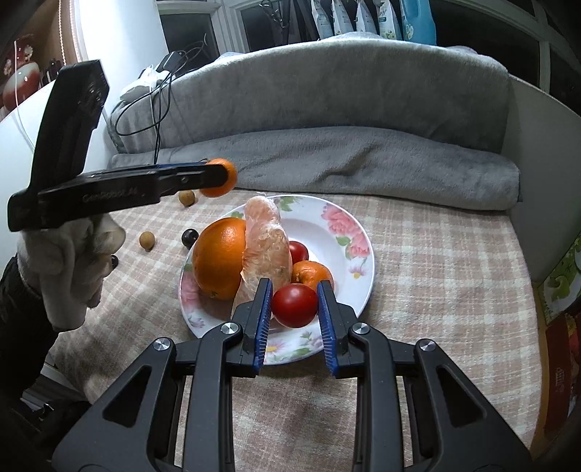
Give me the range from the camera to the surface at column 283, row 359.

Approximately 0.129 m.

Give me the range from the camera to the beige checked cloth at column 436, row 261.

Approximately 0.191 m.

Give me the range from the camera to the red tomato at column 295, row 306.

Approximately 0.109 m.

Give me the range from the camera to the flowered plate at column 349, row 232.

Approximately 0.203 m.

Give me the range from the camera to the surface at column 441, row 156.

Approximately 0.220 m.

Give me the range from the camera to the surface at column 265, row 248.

Approximately 0.157 m.

